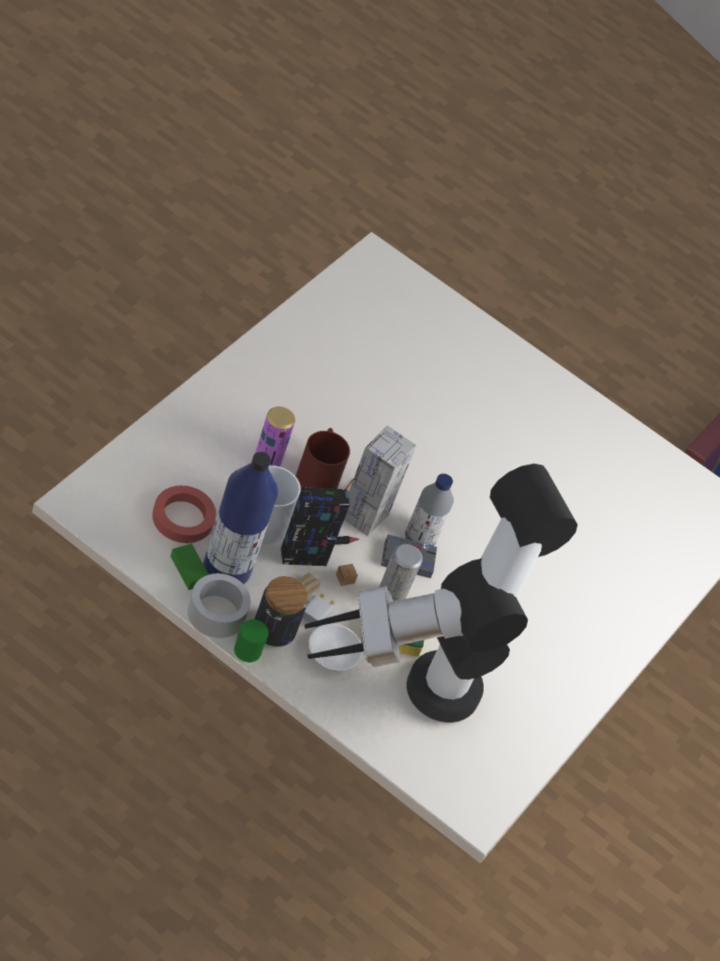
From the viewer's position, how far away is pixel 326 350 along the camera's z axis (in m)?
4.156

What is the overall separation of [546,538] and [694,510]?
35.65 inches

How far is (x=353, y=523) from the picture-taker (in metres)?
3.889

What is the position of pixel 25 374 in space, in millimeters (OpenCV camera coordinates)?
(-782, -247, 4960)

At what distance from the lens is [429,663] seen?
3701mm

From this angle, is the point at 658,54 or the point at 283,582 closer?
the point at 283,582

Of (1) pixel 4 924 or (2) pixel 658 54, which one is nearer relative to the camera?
(1) pixel 4 924

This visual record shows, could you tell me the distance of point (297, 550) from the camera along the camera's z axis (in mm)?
3774

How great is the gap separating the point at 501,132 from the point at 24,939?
9.185ft

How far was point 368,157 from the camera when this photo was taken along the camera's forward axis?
18.747 ft

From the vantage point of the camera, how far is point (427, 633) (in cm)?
330.5

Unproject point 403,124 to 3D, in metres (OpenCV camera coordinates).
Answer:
(0.120, -0.979, 5.832)

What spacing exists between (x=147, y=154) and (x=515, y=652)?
2.231 meters

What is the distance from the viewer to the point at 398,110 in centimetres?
586.4

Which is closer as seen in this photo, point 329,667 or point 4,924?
point 329,667

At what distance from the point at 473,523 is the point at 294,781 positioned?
0.807 metres

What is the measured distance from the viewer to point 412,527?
3873 mm
